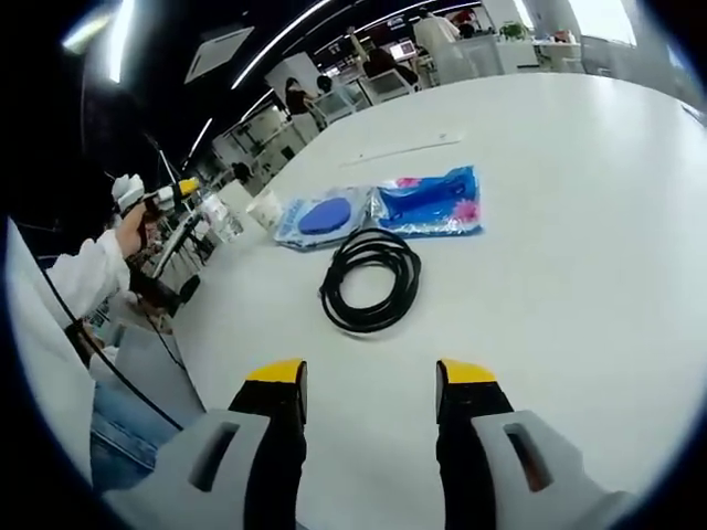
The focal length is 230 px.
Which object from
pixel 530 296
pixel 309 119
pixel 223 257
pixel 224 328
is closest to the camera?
pixel 530 296

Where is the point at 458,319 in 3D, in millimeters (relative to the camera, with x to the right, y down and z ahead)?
(77, 51, 177)

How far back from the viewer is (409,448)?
12.6cm

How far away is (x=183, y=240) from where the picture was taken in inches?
23.69

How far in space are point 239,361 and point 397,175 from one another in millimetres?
385

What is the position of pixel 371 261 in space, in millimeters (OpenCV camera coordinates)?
(8, 4, 272)

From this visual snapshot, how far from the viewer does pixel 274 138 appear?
4.16 m

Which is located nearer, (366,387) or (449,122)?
(366,387)

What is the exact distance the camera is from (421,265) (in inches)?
9.16

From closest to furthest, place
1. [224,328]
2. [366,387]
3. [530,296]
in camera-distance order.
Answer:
1. [530,296]
2. [366,387]
3. [224,328]

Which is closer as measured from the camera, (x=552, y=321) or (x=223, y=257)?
(x=552, y=321)

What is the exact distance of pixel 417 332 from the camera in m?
0.19

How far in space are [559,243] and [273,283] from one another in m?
0.38

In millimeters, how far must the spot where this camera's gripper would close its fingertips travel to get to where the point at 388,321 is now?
72

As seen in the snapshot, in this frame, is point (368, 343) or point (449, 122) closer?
point (368, 343)

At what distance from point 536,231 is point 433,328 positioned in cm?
14.0

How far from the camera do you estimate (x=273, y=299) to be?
0.32 meters

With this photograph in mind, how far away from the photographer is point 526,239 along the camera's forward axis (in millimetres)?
186

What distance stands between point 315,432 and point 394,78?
2825 millimetres

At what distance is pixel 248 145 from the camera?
4.40m

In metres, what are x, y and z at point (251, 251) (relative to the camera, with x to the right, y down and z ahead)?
(-0.259, -0.015, 0.487)

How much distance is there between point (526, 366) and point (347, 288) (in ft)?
0.65

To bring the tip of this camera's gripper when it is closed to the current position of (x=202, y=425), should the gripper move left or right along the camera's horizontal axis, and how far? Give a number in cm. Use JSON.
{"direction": "left", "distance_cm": 6.4}

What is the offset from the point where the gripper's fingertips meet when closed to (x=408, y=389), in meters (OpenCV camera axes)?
(0.022, 0.047, 0.032)

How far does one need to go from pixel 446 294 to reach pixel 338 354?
0.12 meters

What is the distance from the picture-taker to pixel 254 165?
421.4cm

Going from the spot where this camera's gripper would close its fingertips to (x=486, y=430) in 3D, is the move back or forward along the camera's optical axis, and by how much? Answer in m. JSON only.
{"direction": "back", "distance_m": 0.079}
